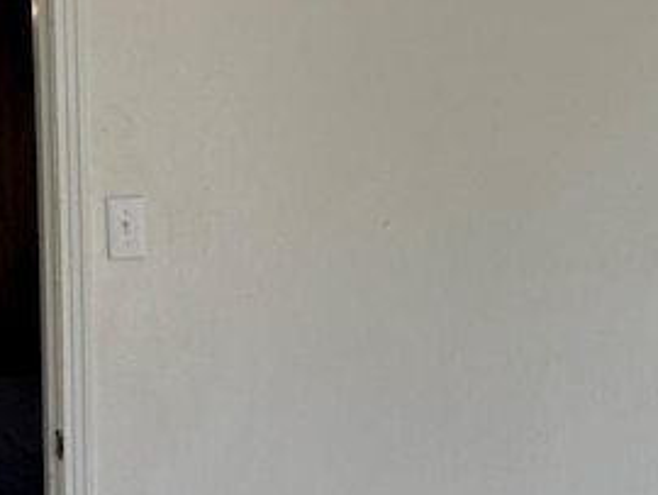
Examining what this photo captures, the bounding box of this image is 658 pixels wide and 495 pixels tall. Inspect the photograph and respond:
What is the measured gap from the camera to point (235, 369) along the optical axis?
2.51 m

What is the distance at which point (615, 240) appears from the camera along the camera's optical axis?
111 inches

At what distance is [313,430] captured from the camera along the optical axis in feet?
8.44

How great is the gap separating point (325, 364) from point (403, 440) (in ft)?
0.78

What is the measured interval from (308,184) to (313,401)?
430 mm

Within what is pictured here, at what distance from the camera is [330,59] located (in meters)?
2.54

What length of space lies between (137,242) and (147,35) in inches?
14.9

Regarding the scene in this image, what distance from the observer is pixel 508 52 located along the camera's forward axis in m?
2.69

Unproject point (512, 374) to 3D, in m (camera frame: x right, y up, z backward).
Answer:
(0.39, -0.27, -2.73)

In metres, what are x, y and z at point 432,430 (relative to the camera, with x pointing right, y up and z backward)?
(0.21, -0.38, -2.67)

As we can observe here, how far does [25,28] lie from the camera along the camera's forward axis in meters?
8.38

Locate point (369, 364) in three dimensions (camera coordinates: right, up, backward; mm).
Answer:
(81, -237, -2609)

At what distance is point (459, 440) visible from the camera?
2.69m

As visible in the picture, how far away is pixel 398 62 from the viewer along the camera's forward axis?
102 inches

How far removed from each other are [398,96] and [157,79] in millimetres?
490

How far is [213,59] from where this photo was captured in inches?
96.7

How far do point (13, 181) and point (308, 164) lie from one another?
6.28 m

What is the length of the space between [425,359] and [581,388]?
386mm
